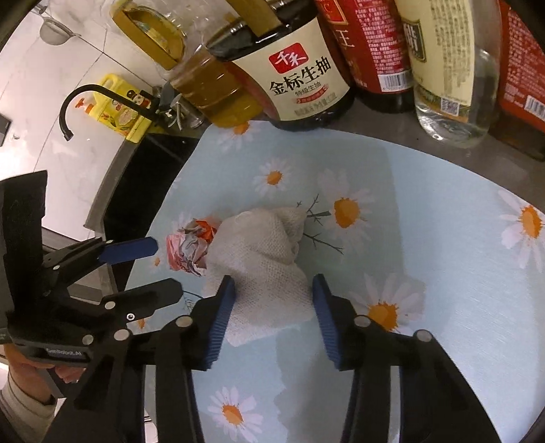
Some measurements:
### How far away from the viewer does the point at (323, 360) sit?
A) 2 inches B) 5 inches
B) 5 inches

### does the point at (292, 312) sit closer to the lens than the point at (117, 207) does
A) No B) Yes
B) Yes

### I'd like the distance from the camera to the point at (239, 225).
A) 5 inches B) 10 inches C) 2 inches D) 3 inches
A) 5 inches

### distance camera the point at (276, 64)
A) 5 inches B) 1 inch C) 9 inches D) 3 inches
A) 5 inches

